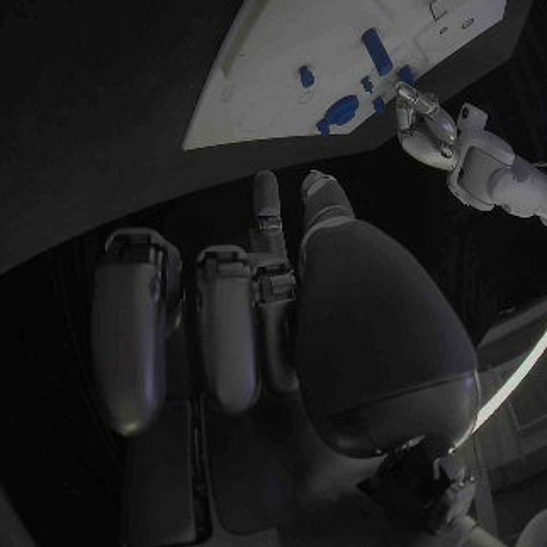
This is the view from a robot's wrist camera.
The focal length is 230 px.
[INFO] farther of point (218, 140) and point (177, 28): Point (218, 140)
[INFO] camera depth of point (269, 118): 26.3 cm
[INFO] estimated depth of point (163, 11): 9.7 cm
[INFO] distance camera to point (410, 2): 12.8 cm
[INFO] straight-line distance point (269, 118) to point (218, 140): 6.9 cm
[INFO] point (223, 140) camera range: 26.7 cm
[INFO] camera-to-point (245, 16) distance: 11.6 cm
